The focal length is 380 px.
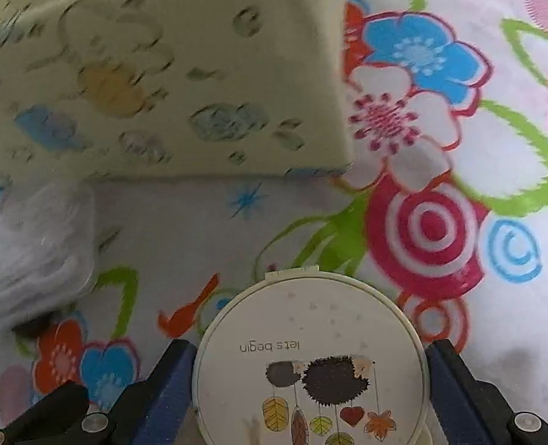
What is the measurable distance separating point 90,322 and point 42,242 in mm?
40

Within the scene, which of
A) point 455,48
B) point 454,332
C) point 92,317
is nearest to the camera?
point 454,332

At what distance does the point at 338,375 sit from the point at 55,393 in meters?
0.096

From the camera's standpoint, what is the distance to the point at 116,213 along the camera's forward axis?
0.536 feet

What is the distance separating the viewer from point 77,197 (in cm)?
15.3

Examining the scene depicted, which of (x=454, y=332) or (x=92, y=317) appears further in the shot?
(x=92, y=317)

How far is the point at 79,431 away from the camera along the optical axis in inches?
2.63

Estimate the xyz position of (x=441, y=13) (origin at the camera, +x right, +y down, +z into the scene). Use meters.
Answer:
(0.097, -0.129, 0.188)

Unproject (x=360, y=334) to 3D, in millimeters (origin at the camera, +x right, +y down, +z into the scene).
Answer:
(26, 34, 110)

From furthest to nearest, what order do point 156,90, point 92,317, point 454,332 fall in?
point 92,317, point 454,332, point 156,90

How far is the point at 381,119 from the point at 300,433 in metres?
0.132

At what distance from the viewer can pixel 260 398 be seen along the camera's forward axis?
0.106m

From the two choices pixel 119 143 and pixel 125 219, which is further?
pixel 125 219

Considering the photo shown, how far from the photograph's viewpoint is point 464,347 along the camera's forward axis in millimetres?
121

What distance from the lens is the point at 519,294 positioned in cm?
12.4

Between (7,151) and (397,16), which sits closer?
(7,151)

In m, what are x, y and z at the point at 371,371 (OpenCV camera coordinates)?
(0.029, 0.045, 0.105)

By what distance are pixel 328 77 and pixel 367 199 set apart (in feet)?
0.216

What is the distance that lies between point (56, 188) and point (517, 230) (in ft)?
0.667

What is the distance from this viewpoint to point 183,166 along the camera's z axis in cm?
14.6

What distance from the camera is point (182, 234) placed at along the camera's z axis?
0.154 meters

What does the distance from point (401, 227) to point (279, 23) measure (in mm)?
93

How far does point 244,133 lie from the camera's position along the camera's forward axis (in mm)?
120
